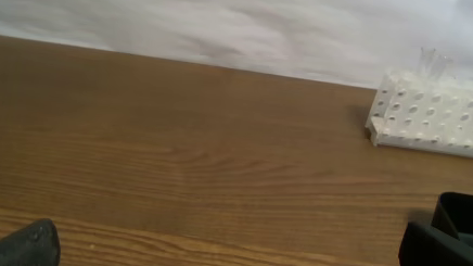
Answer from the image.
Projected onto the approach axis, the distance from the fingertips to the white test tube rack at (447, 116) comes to 0.329 m.
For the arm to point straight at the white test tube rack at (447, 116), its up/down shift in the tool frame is 0.125 m down.
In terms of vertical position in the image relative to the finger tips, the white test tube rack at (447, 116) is further up.
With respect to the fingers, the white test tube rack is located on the right.
